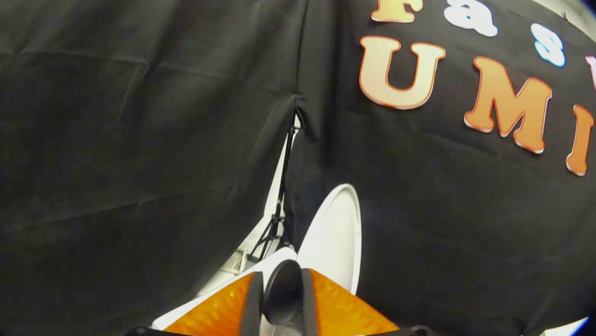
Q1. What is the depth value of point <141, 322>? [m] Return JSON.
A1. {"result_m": 0.708}

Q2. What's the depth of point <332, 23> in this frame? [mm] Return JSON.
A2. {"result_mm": 1081}

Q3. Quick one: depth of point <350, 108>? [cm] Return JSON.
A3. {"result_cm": 112.7}

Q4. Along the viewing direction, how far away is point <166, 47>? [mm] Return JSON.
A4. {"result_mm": 575}

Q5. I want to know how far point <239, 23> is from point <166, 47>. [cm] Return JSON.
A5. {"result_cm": 34.6}

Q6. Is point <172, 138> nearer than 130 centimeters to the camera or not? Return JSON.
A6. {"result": true}

